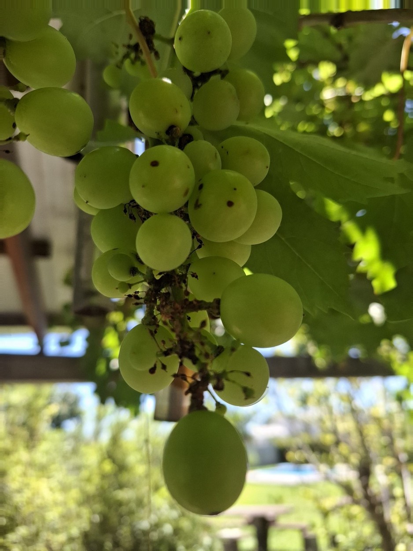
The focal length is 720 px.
Can the hand, opened 0.3 inches, get around the single hanging grape at [204, 463]? True or false? false
